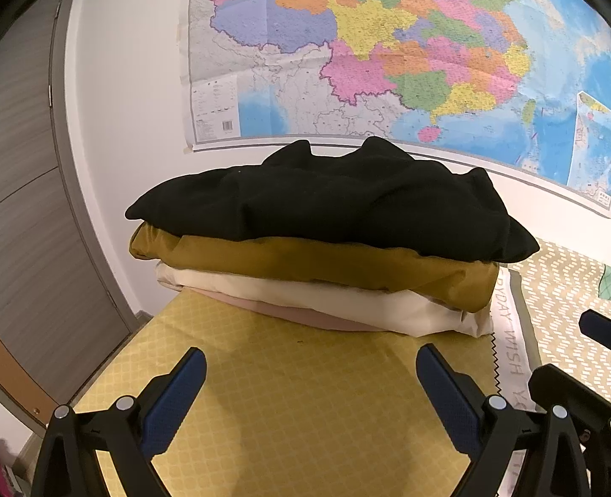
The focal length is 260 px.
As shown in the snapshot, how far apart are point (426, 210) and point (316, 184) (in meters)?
0.09

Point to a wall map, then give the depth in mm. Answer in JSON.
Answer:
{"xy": [393, 68], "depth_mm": 322}

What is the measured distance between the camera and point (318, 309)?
22.7 centimetres

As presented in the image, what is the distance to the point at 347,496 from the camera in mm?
113

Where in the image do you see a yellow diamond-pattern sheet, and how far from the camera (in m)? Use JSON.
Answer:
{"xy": [309, 428], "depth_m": 0.165}

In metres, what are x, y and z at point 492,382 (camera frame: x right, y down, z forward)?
(0.182, 0.124, 0.179)

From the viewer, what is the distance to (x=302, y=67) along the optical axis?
0.38 m

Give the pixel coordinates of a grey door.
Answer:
(21, 195)

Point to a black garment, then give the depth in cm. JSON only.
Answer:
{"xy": [330, 203], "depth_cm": 19.4}

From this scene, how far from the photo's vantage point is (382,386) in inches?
7.63

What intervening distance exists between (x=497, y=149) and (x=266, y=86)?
16.24 inches

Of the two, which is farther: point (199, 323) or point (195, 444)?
point (199, 323)

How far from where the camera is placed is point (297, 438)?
157 millimetres

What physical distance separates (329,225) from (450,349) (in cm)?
17.1

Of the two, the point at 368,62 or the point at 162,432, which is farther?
the point at 368,62

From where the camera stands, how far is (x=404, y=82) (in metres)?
0.33

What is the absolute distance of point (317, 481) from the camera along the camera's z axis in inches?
4.93

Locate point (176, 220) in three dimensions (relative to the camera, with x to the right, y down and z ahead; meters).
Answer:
(-0.146, -0.034, 0.271)

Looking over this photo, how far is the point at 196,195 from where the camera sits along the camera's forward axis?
268 millimetres

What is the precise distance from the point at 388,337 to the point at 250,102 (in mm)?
464

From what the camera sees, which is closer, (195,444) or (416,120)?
(195,444)
